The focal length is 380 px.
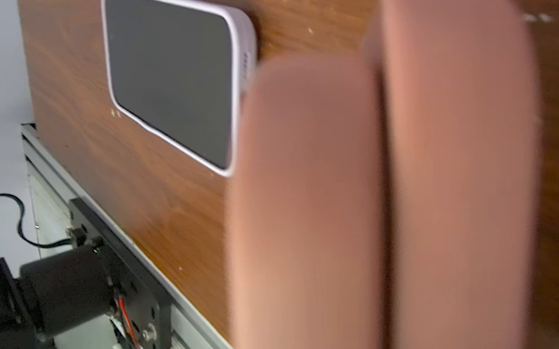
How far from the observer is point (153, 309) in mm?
305

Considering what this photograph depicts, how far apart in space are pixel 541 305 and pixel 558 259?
1.5 centimetres

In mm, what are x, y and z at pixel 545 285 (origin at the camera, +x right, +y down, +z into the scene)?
(76, 29, 101)

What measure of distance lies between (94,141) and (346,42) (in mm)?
286

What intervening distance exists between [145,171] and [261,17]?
0.530ft

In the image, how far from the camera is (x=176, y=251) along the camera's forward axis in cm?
27.5

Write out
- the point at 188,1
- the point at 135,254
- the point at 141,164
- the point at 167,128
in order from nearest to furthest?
1. the point at 188,1
2. the point at 167,128
3. the point at 141,164
4. the point at 135,254

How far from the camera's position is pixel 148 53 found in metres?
0.231

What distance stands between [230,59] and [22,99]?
52.0 centimetres

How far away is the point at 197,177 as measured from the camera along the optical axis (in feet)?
0.773

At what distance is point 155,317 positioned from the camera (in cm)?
30.2

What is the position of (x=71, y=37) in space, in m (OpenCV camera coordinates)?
(-0.176, -0.112, 0.350)

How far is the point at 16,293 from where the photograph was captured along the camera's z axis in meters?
0.340

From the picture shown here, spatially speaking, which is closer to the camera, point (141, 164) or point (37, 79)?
point (141, 164)

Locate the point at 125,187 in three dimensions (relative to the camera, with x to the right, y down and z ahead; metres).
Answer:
(-0.119, 0.009, 0.321)

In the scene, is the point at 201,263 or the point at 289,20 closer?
the point at 289,20

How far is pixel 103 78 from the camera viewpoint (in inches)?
12.34

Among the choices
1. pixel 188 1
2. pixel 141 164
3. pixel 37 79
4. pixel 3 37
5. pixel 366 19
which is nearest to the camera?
pixel 366 19

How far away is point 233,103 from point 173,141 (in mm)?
68

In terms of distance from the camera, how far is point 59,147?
437 mm

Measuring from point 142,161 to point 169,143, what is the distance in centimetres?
4.5

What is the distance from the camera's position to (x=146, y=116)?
0.251 meters

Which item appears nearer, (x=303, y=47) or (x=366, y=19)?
(x=366, y=19)
